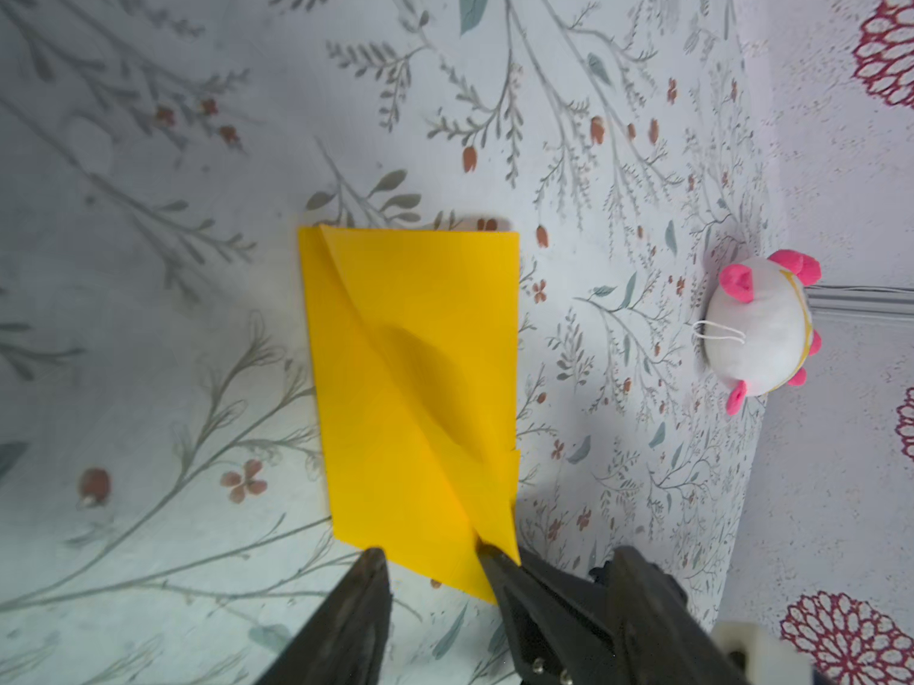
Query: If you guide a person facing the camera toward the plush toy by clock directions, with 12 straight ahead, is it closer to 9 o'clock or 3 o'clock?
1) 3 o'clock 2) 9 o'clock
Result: 2
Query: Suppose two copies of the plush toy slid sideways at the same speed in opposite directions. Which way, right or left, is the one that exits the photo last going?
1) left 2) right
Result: 1
